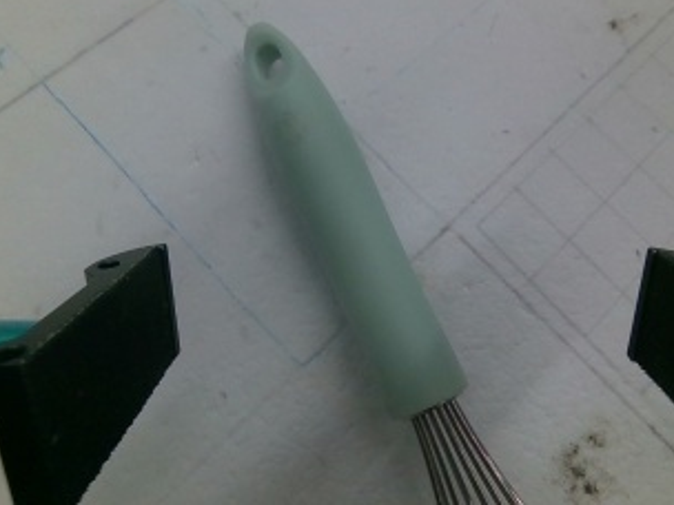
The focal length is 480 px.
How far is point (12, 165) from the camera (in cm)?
15.2
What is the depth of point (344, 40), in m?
0.172
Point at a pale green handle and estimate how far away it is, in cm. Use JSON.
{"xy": [318, 160], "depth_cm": 13.8}
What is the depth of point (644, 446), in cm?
14.3
